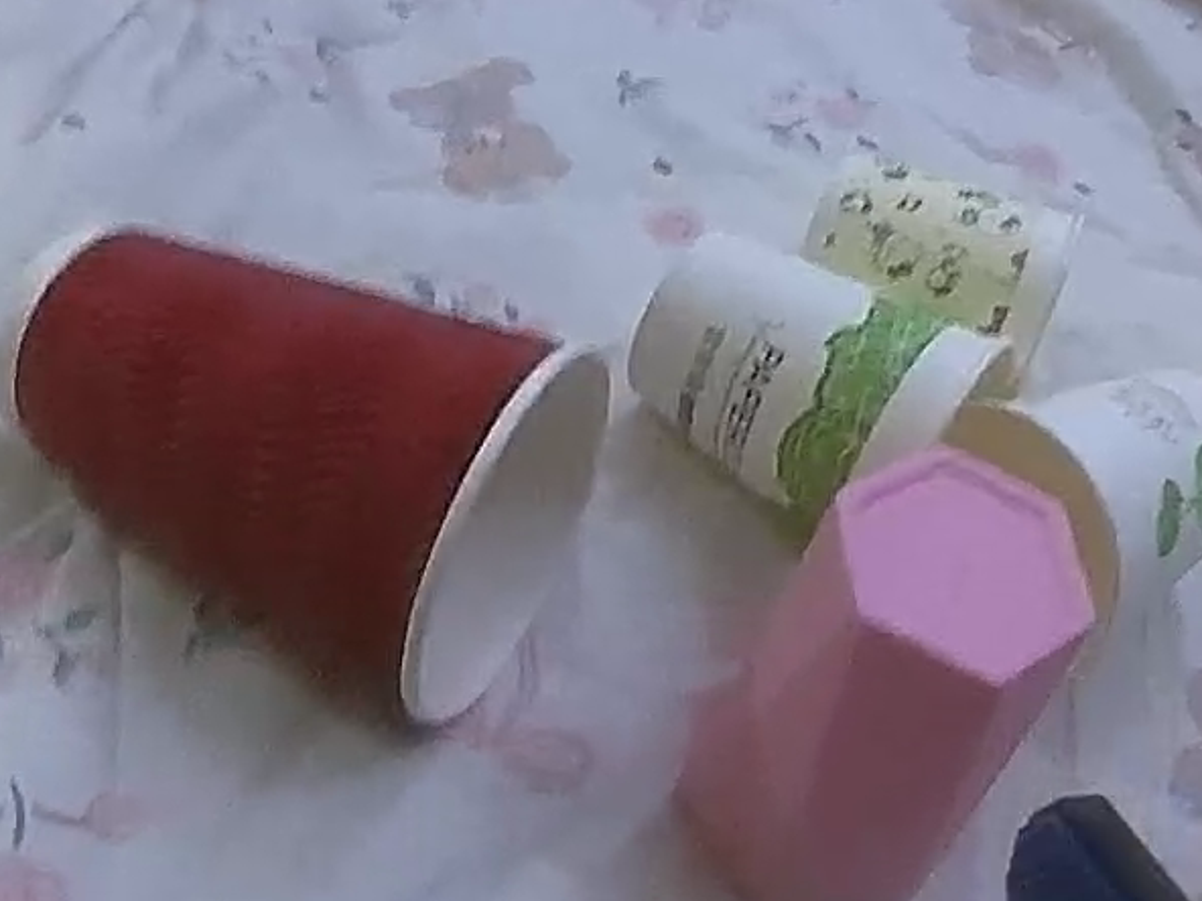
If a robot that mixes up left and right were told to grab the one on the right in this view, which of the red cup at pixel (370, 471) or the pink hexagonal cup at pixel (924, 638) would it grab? the red cup
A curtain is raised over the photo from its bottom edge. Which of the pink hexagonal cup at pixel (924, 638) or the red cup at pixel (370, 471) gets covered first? the pink hexagonal cup
